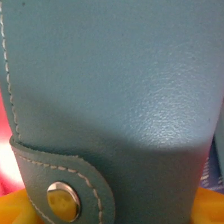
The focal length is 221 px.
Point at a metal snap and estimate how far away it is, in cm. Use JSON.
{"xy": [63, 201], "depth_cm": 5.6}
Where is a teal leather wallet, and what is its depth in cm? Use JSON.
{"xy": [115, 88], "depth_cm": 5.0}
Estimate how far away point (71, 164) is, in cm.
5.4
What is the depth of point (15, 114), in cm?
6.1
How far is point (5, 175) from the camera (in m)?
0.187
